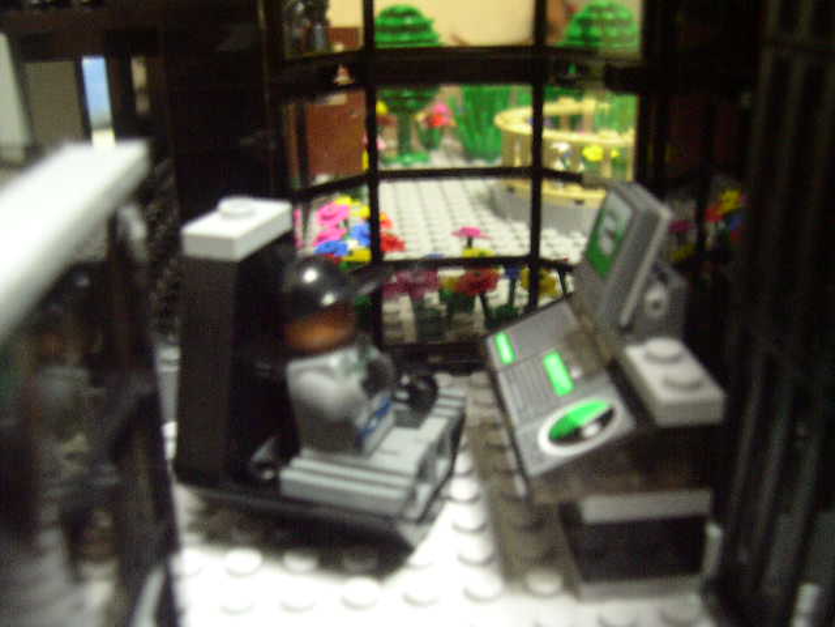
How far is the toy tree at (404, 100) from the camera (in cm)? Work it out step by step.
Edges: (408, 6), (408, 165)
Actual size ≈ 6.3 cm
Apparent size = 165 - 6 = 159 px
Focal length ≈ 920 px
Depth = focal length × actual size / apparent size = 920 × 6.3 / 159 = 36.5 cm
